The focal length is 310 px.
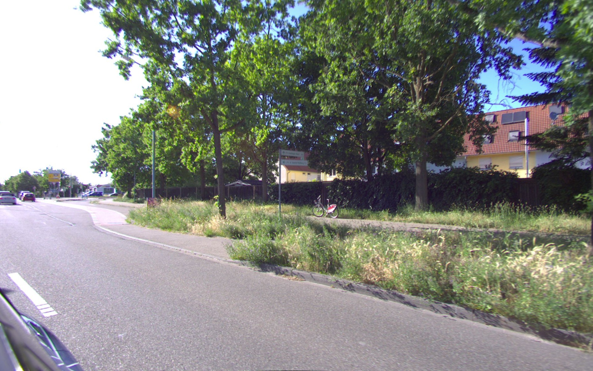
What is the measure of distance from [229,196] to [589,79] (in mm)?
29367

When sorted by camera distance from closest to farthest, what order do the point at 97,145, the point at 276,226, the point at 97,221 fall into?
the point at 276,226 < the point at 97,221 < the point at 97,145

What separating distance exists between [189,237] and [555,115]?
38496mm

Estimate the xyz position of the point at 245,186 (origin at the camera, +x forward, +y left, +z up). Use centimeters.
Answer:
(3046, 461, -19)

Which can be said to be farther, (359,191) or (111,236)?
(359,191)

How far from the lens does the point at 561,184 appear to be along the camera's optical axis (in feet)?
40.1

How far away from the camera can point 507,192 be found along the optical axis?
15133mm

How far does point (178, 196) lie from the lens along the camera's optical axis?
4049 cm

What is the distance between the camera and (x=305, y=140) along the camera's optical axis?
751 inches

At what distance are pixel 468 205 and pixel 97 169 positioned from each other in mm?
49056

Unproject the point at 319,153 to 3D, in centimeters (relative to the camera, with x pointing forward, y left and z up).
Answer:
(1934, -170, 186)

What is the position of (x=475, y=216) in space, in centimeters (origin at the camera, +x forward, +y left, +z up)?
(1259, -751, -129)

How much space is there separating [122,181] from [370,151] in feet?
135

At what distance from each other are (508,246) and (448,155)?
498 inches

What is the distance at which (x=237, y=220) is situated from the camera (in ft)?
41.3

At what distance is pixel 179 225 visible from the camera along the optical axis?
12172 mm

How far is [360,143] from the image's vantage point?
21420 mm

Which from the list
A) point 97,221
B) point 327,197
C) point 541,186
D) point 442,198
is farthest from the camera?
point 327,197

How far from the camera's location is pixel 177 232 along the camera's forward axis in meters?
12.1

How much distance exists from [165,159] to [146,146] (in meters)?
2.78

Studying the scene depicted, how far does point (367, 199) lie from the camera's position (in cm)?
2063

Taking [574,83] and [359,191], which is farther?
[359,191]

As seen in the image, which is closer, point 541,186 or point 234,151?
point 541,186
